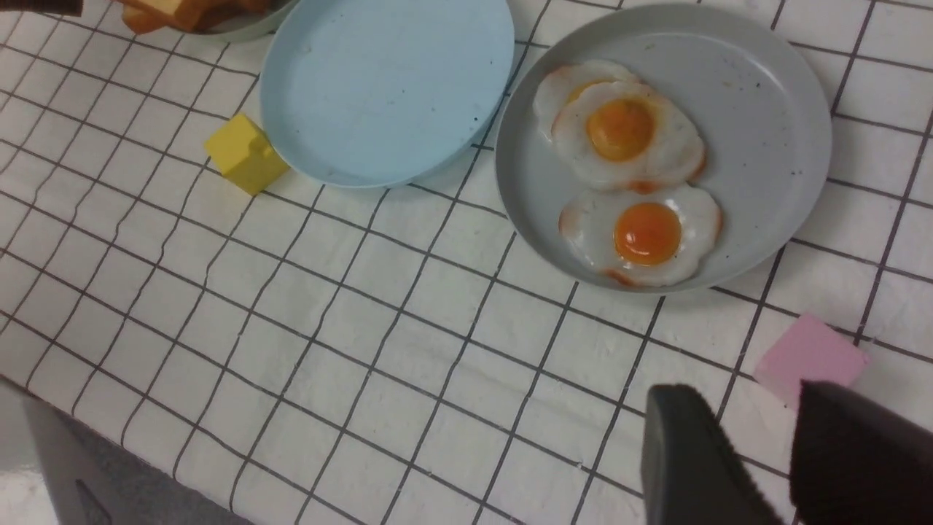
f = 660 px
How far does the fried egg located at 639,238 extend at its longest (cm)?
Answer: 8.5
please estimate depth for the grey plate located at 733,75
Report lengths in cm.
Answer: 39.8
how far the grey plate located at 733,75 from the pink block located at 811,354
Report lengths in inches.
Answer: 7.1
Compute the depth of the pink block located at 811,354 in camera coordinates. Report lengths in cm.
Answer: 30.9
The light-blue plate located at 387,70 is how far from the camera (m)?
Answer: 0.471
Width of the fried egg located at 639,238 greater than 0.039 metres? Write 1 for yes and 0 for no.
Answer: 1
